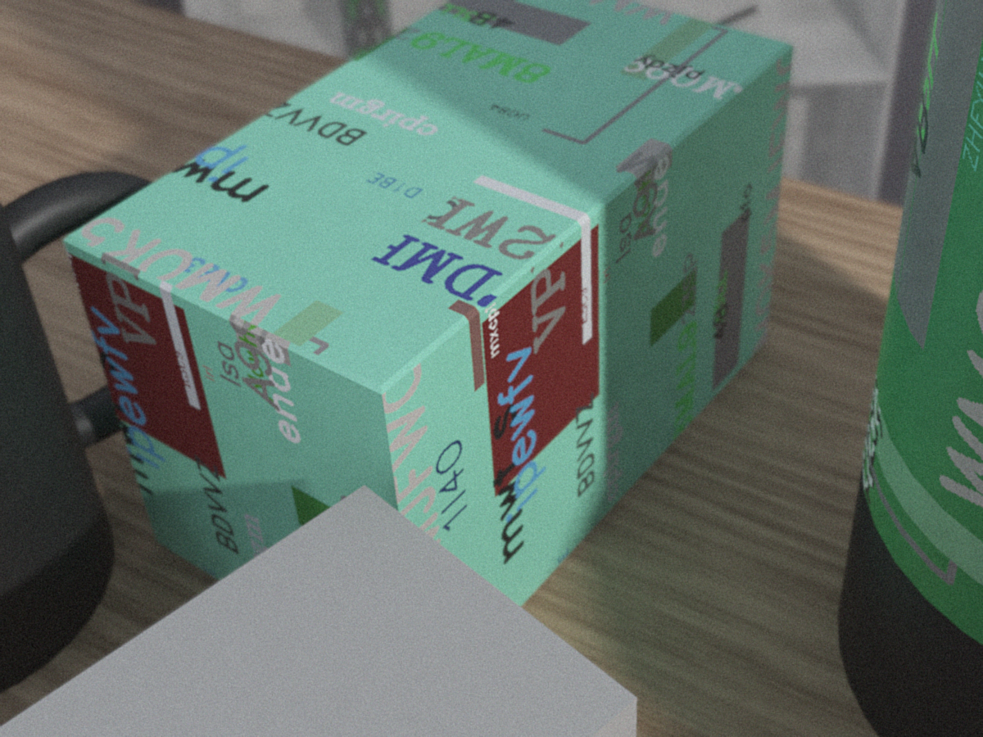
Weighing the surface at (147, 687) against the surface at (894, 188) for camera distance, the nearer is the surface at (147, 687).
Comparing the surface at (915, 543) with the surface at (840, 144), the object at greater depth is the surface at (840, 144).
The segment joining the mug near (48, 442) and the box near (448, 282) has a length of 81 mm.
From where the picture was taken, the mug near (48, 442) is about 243 mm away.
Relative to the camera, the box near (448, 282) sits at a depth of 215 mm.
